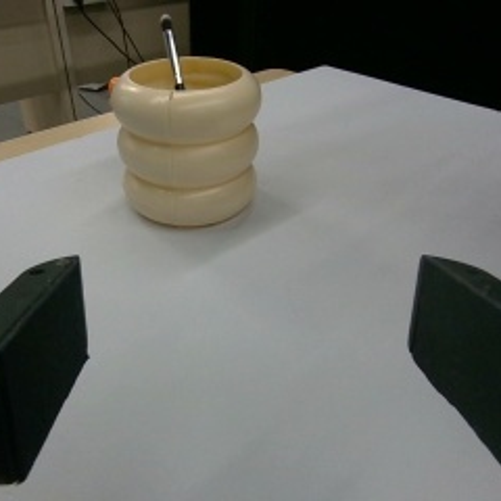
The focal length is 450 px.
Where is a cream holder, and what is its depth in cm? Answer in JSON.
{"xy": [186, 136], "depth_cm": 27.9}
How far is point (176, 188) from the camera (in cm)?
30.8
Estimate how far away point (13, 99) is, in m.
1.516
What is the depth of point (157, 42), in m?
1.650
